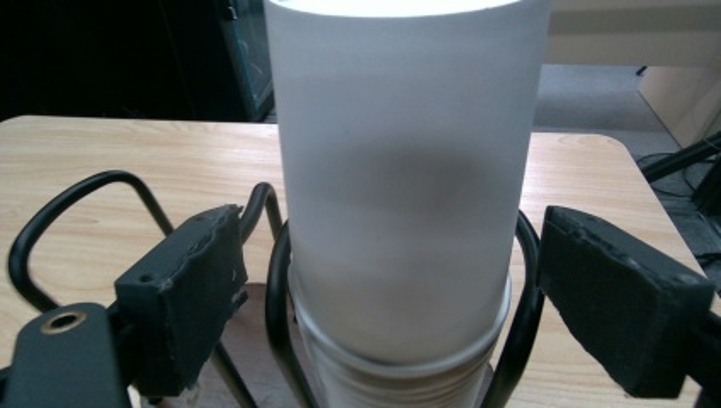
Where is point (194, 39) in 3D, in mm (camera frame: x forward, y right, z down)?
(1255, -562, -559)

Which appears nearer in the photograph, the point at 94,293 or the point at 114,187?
the point at 94,293

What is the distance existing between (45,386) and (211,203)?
32.5cm

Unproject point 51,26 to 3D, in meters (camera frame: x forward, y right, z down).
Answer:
(1.135, -0.950, -0.548)

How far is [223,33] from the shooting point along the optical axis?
4.262ft

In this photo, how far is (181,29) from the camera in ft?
3.98

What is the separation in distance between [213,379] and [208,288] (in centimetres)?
16.8

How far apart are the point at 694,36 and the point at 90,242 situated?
168.3 centimetres

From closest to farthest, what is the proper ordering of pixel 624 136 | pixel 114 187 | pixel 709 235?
1. pixel 114 187
2. pixel 709 235
3. pixel 624 136

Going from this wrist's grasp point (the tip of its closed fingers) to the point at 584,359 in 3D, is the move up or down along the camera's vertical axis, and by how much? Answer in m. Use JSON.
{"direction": "down", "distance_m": 0.087}

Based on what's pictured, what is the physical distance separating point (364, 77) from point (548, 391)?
0.22m

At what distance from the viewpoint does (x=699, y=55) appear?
122.3 centimetres

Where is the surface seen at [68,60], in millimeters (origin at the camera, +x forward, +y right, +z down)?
(1199, -949, -469)

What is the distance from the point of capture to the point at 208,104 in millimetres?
1405

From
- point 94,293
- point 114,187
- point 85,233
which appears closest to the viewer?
point 94,293

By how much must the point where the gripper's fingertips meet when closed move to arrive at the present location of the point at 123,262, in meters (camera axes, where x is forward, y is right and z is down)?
(0.193, -0.205, 0.043)

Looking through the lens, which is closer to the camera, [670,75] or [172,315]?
[172,315]

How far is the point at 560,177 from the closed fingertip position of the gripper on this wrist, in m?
0.30

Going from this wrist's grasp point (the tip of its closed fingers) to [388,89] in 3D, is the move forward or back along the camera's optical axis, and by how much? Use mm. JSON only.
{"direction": "back", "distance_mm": 59}

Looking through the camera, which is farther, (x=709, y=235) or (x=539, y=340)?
(x=709, y=235)

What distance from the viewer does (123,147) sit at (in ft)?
1.47

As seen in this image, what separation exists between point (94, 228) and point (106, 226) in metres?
0.01

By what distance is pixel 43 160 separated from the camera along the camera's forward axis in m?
0.44

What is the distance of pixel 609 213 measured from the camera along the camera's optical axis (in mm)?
306

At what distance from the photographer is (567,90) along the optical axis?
6.094ft

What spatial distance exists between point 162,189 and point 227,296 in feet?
1.11

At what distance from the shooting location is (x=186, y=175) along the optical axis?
1.287ft
